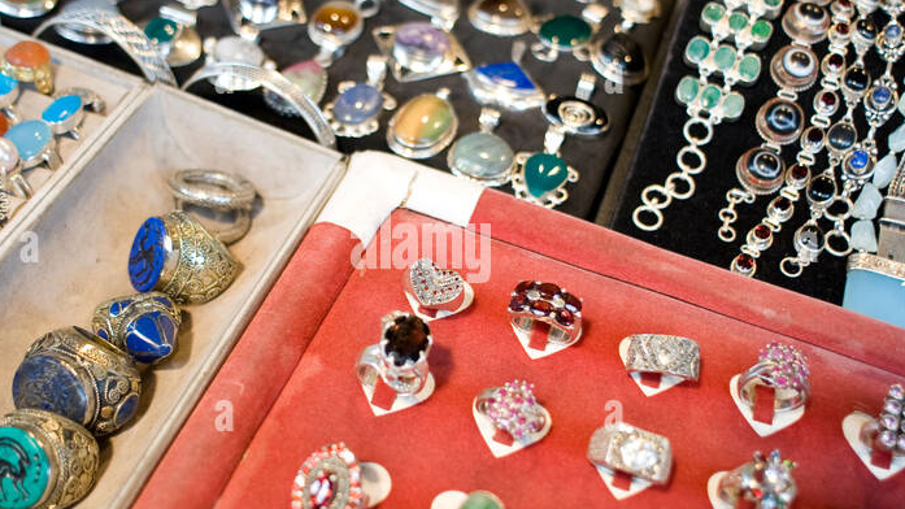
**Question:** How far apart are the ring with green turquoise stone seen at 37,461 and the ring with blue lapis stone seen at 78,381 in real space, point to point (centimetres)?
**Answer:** 2.1 cm

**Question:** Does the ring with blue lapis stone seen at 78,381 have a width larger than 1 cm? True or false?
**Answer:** true

